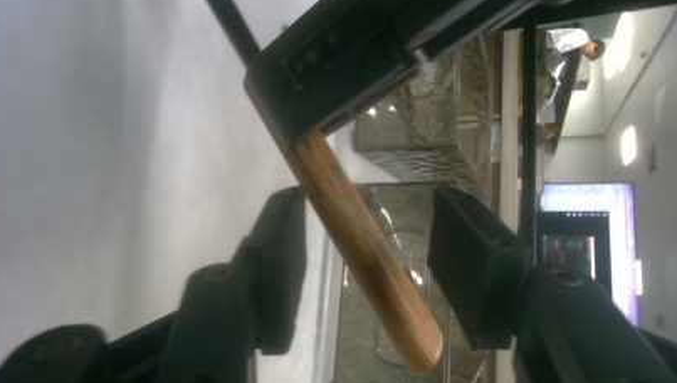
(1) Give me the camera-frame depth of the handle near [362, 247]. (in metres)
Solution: Roughly 0.101 metres.
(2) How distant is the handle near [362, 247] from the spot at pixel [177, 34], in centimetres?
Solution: 10.5 centimetres
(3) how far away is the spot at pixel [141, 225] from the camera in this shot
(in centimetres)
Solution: 12.3 centimetres, roughly.
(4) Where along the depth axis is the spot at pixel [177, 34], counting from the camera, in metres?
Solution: Somewhere near 0.135 metres.
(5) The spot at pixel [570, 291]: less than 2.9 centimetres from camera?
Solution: no
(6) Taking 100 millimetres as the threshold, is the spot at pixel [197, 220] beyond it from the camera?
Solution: yes
